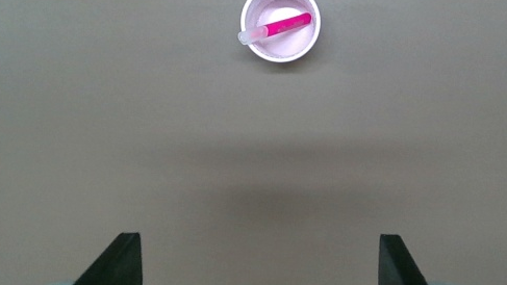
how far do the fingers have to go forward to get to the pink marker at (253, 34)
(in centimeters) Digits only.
30.1
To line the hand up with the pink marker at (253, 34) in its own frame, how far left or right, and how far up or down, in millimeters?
28 left and 99 up
